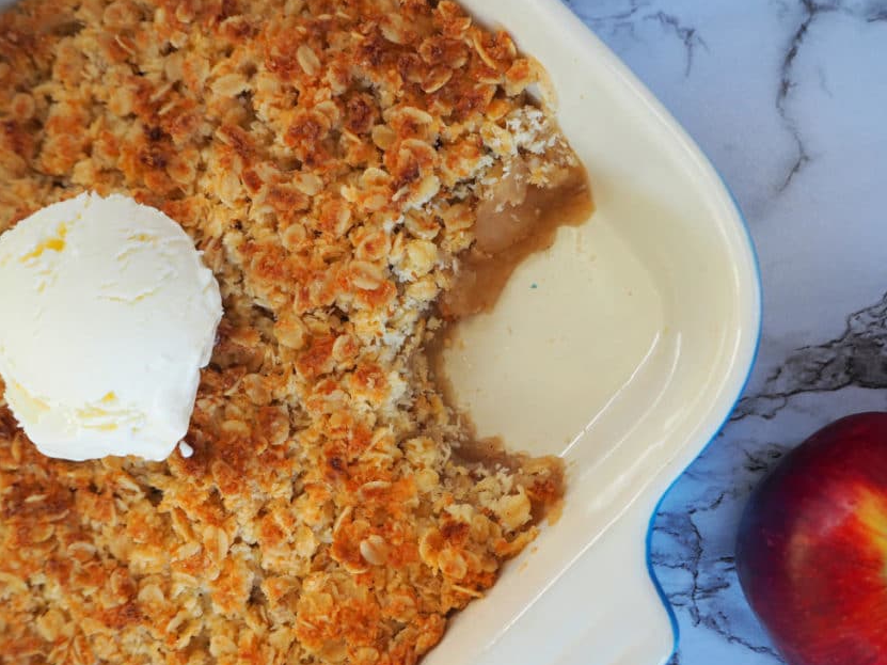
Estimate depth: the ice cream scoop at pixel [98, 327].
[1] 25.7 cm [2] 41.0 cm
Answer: [1]
